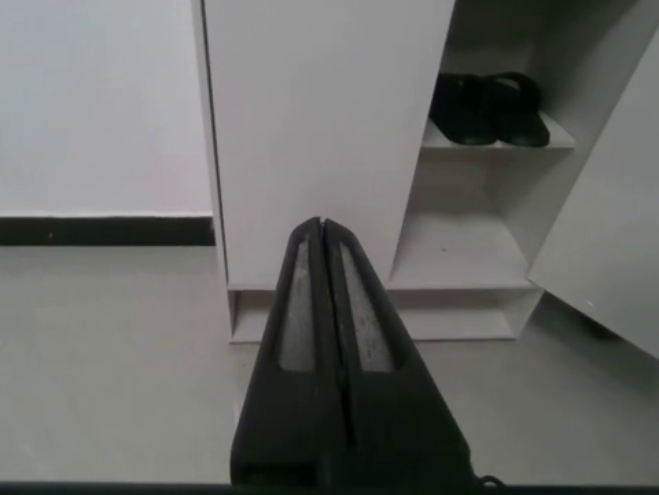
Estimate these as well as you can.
real distance point (512,140) to the black slippers near (490,110) = 76 mm
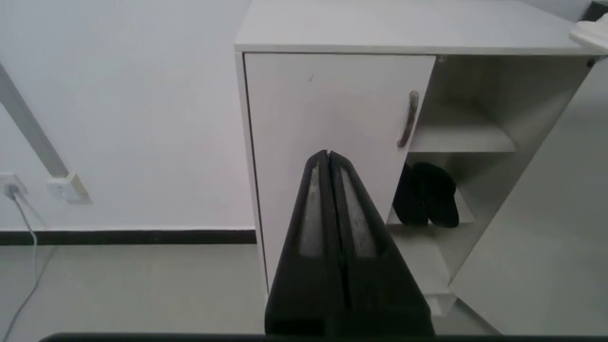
real distance point (525,234) to the shelf near (465,133) = 222 mm
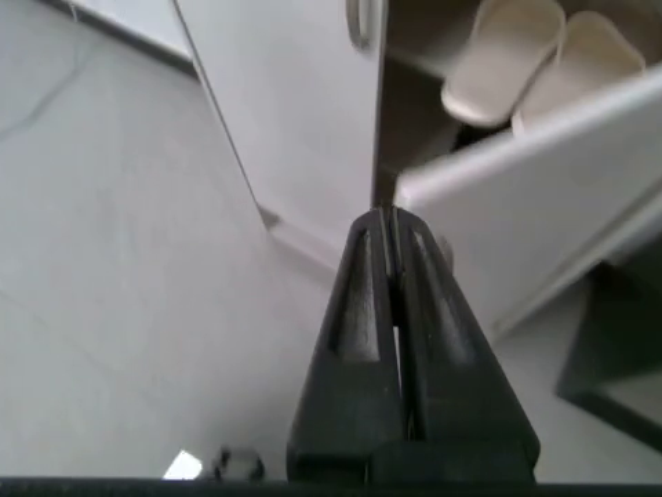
real distance point (120,238) to point (6,300) = 294 mm
